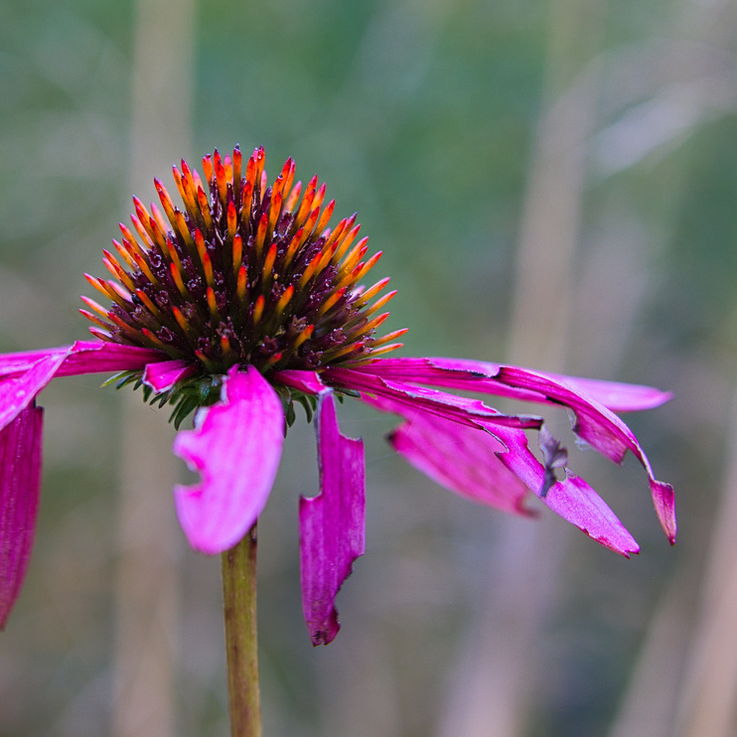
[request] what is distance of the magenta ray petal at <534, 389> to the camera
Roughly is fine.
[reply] 4 in
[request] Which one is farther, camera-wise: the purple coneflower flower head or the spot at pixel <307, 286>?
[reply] the spot at pixel <307, 286>
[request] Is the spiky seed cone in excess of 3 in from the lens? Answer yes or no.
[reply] yes
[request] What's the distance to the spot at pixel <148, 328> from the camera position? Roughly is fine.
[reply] 5 in
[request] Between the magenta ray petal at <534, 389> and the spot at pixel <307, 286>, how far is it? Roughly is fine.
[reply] 1 in
